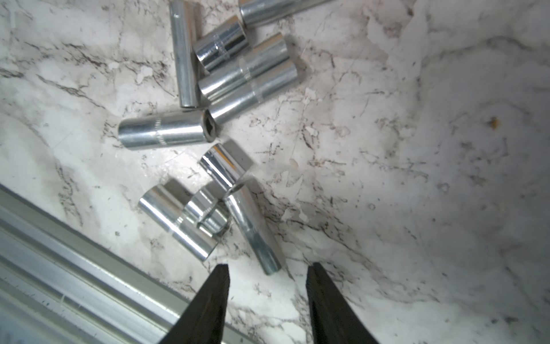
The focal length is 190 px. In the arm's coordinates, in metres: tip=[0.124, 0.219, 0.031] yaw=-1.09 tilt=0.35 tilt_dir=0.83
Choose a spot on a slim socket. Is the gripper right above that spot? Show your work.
Slim socket: pixel (252, 229)
Where the gripper would land: (273, 261)
Gap right in the picture: about -0.011 m
Gap up in the picture: about 0.017 m
Picture right, in the arm's axes = (cos(yaw), sin(yaw)) = (cos(-1.09), sin(-1.09)) = (0.462, -0.887)
Picture up, in the arm's axes = (-sin(yaw), cos(yaw)) = (0.887, 0.462)
Move = gap right * picture right + gap up * picture up = -0.011 * (0.462, -0.887) + 0.017 * (0.887, 0.462) = (0.010, 0.018) m
Goal = tip + move = (0.124, 0.219) + (0.010, 0.018) = (0.134, 0.237) m
Distance to move = sqrt(0.010^2 + 0.018^2) = 0.021 m
Lined up (within 0.02 m)? 0.021 >= 0.02, so no
